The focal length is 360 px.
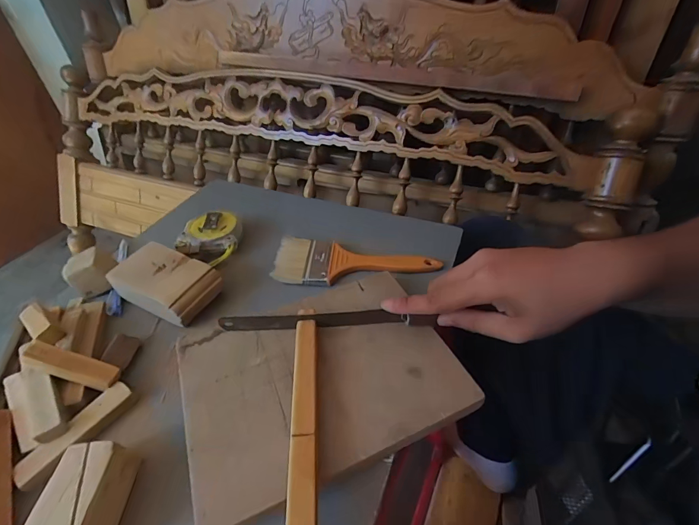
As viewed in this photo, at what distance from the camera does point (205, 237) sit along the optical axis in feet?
1.411

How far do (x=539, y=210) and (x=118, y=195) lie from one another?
112.6 cm

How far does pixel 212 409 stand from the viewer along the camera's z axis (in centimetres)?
27.8

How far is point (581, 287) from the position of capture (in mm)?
271

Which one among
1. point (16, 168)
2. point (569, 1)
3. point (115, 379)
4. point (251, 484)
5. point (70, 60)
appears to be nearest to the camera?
point (251, 484)

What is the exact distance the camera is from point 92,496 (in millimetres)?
224

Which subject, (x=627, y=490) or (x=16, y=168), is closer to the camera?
(x=627, y=490)

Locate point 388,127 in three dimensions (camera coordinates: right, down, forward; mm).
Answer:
(83, -281, 745)

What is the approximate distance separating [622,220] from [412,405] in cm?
65.7

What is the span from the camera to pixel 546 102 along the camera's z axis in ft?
2.166

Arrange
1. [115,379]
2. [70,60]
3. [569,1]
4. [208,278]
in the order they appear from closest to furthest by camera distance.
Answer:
[115,379] < [208,278] < [569,1] < [70,60]

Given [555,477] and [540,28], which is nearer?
[555,477]

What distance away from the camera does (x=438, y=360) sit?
301 millimetres

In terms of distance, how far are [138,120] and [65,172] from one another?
317 millimetres

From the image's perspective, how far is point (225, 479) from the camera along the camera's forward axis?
0.793ft

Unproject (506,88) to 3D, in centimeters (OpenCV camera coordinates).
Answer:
(29.4, -32.5, 66.7)

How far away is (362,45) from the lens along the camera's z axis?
2.469ft

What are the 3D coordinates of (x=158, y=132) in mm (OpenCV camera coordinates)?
(-563, -383, 1052)

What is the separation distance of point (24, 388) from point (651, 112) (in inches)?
34.38

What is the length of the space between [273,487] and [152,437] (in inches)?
4.74

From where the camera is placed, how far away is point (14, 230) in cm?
123.9

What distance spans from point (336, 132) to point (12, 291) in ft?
3.835

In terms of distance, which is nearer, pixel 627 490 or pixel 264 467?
pixel 264 467
